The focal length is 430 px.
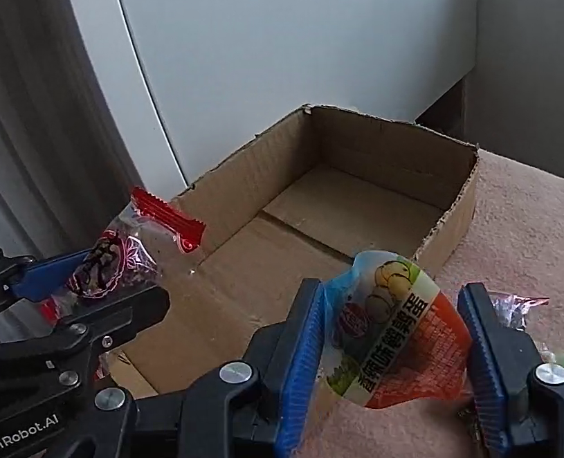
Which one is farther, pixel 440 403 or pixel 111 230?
pixel 440 403

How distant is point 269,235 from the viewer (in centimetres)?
34.1

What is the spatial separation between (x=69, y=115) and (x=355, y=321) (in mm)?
406

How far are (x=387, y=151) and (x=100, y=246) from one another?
23.4cm

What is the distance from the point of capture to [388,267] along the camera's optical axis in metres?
0.100

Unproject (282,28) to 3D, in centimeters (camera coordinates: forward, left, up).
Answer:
(39.2, 0.7, 19.6)

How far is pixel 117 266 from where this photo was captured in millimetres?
171

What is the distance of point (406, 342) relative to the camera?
95 millimetres

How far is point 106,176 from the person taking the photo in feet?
1.499

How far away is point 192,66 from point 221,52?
33 millimetres

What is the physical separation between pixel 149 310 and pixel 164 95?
8.82 inches

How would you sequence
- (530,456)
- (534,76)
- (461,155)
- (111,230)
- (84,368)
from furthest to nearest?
(534,76) → (461,155) → (111,230) → (84,368) → (530,456)

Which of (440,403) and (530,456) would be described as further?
(440,403)

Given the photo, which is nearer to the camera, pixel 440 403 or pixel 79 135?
pixel 440 403

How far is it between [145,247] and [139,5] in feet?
0.688

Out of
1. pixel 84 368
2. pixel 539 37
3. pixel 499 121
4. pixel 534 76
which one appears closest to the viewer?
pixel 84 368

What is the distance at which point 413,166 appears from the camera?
31.7cm

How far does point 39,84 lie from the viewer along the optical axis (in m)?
0.362

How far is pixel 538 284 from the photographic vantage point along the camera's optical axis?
9.73 inches

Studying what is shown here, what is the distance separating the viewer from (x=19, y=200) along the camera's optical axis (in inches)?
15.78

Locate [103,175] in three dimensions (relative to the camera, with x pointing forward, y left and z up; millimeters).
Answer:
(455, 206, 54)

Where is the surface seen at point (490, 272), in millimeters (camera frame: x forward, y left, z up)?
(266, -140, -33)

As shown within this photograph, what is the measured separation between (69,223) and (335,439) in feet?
1.242
